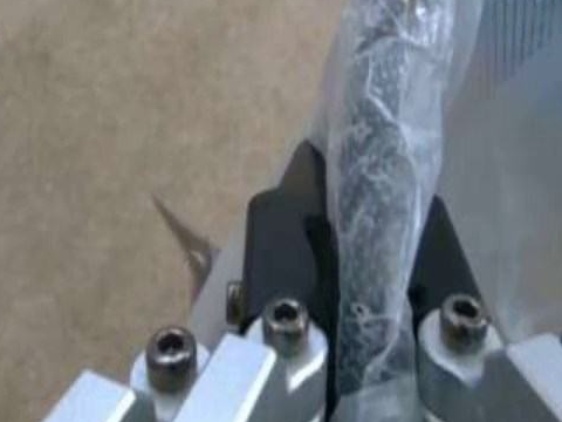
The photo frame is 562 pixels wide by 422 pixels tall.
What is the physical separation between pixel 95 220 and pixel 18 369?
0.111 m

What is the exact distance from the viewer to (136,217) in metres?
0.517

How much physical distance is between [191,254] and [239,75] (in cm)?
16.3

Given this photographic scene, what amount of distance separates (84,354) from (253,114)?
9.69 inches

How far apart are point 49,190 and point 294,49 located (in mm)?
287

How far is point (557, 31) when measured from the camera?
19.0cm

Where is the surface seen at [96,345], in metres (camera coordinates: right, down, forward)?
(-0.150, 0.082, 0.469)

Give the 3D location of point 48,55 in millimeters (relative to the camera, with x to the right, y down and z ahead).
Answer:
(-217, -109, 533)

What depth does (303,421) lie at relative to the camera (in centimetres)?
9.5

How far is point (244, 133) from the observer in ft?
1.917

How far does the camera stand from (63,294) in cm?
47.2

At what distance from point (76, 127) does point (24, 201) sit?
0.071 metres

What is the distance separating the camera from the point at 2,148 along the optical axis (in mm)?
490

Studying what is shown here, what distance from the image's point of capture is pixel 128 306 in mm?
489

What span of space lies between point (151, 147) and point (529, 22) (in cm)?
41.1

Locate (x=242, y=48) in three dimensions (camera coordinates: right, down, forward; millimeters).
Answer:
(-40, -132, 615)

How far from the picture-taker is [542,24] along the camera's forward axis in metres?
0.189

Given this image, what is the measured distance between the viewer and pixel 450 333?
9.5 cm
